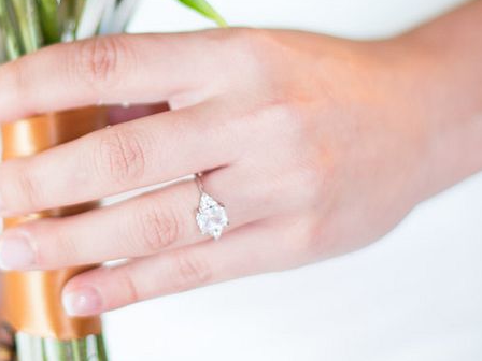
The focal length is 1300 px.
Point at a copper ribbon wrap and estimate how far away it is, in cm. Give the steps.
Location: (46, 284)
Edges: (41, 337), (51, 113)
Span in pixels = √((51 - 41)² + (337 - 113)²) = 224 px
Real span ≈ 6.5 cm
Distance from the camera = focal length × real span / span in pixels = 1300 × 6.5 / 224 = 37.7 cm
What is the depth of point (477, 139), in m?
0.417
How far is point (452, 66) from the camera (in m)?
0.410
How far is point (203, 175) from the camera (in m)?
0.361
